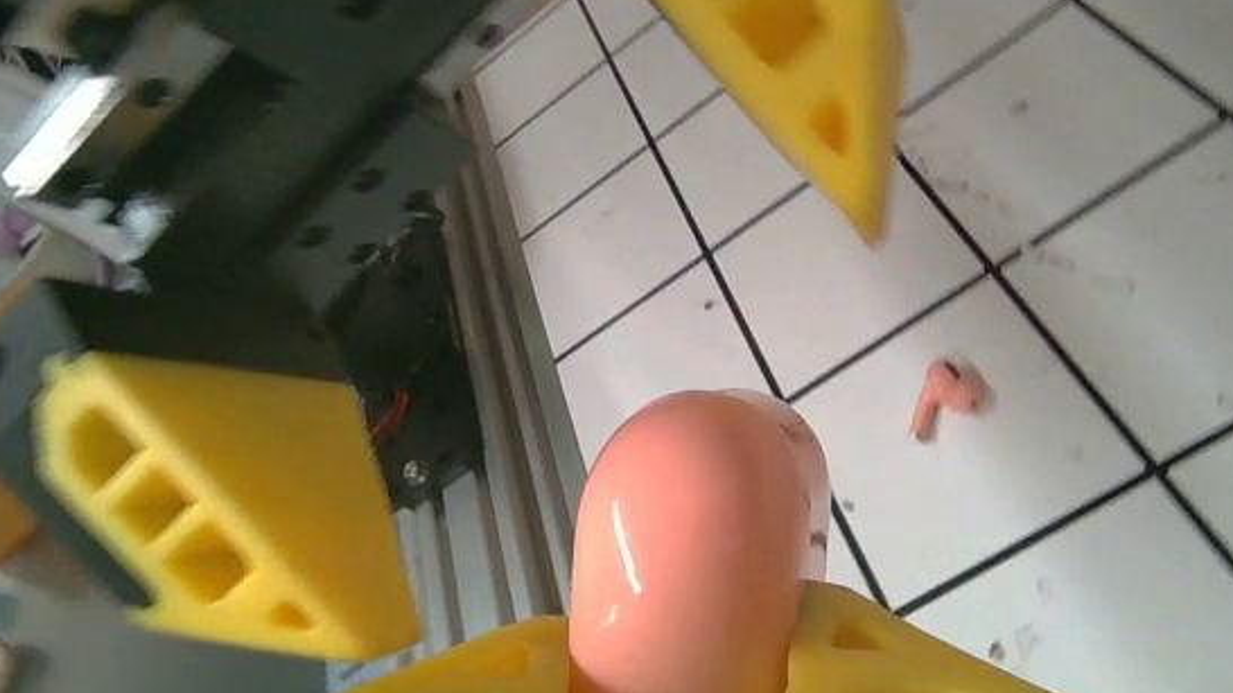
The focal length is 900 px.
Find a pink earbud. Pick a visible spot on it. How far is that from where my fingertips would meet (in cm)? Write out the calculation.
Where the fingertips would meet: at (669, 654), depth ≈ 9.3 cm
Pink earbud: at (954, 384), depth ≈ 32.7 cm
Ahead = object depth - fingertip depth = 32.7 - 9.3 = 23.4 cm
Right of the fingertips ≈ 11.0 cm
Down from the fingertips ≈ -1.3 cm
Straight-line distance = √(ahead² + right² + down²) = √(23.4² + 11.0² + (-1.3)²) = 25.9 cm
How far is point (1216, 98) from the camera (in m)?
0.335
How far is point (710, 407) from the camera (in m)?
0.082
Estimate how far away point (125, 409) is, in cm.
12.5
